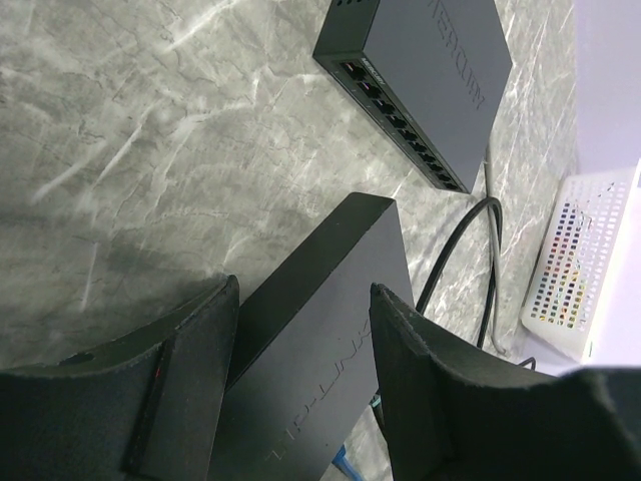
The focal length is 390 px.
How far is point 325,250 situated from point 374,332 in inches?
1.88

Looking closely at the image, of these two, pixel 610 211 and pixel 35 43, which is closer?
pixel 35 43

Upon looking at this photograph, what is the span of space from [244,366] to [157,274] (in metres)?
0.04

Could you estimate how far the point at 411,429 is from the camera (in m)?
0.09

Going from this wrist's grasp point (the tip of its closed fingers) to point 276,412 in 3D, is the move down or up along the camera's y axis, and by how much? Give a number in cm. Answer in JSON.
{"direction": "down", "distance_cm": 4.9}

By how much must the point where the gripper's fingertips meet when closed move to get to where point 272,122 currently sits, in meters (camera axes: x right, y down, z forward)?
(-0.012, -0.065, 0.003)

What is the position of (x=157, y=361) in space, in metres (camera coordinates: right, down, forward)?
(-0.032, 0.024, 0.078)

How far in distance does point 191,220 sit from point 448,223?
0.24 m

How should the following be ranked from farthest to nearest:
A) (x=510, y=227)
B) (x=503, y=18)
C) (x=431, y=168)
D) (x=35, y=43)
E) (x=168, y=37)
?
1. (x=510, y=227)
2. (x=503, y=18)
3. (x=431, y=168)
4. (x=168, y=37)
5. (x=35, y=43)

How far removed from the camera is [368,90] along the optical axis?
0.17m

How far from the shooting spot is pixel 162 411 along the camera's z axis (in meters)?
0.08

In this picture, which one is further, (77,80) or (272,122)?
(272,122)

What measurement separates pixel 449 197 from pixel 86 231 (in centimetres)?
26.2

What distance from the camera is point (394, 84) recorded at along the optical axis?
0.17 m

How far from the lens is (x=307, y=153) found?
0.564 feet

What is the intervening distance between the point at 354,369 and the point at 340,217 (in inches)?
2.93

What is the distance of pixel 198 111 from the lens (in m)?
0.13

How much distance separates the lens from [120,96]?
10.8 cm

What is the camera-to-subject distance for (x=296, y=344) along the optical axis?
155 millimetres

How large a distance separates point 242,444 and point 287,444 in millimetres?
28

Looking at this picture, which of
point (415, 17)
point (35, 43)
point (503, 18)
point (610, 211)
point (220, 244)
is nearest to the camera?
point (35, 43)

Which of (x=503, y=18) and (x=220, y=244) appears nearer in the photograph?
(x=220, y=244)

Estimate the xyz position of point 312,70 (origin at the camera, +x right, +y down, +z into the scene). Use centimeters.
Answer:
(-0.3, -7.2, 16.3)

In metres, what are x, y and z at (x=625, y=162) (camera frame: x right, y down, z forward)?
(0.590, -0.154, 0.746)

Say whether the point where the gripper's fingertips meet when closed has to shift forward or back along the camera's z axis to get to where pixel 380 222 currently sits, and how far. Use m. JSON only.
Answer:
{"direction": "forward", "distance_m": 0.034}

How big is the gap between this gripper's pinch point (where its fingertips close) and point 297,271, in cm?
2.0

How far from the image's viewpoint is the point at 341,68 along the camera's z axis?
16.3 centimetres
